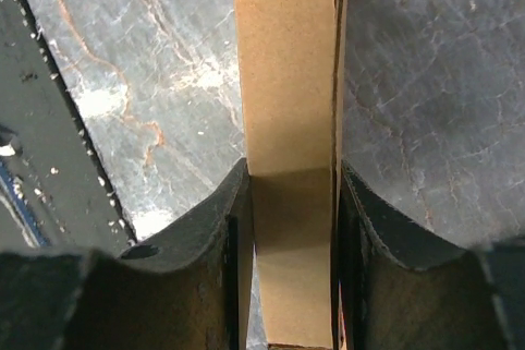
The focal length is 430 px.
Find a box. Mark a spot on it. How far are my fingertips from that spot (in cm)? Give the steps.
Where the fingertips would meet: at (294, 168), depth ≈ 14.9 cm
Box: at (287, 50), depth ≈ 10.5 cm
Ahead = object depth − fingertip depth = 10.5 − 14.9 = -4.4 cm
Right of the fingertips ≈ -0.1 cm
Down from the fingertips ≈ -3.4 cm
Total distance = √(ahead² + right² + down²) = √((-4.4)² + (-0.1)² + (-3.4)²) = 5.6 cm
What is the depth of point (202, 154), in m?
0.220
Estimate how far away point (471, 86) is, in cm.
18.5
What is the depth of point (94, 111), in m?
0.220
